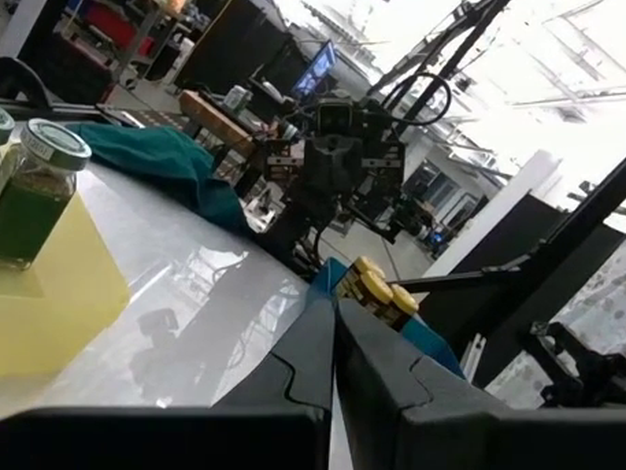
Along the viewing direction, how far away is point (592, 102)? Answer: Looks like 419.7 cm.
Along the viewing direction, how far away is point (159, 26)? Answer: Looks like 460.0 cm.
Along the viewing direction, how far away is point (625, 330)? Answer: Looks like 287.1 cm.
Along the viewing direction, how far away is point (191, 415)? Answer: Looks like 3.4 cm.
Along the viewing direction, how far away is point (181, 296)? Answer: Looks like 47.1 cm.
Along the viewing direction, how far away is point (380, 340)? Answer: Looks like 8.0 cm.
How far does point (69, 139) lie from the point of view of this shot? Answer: Maybe 31.6 cm.
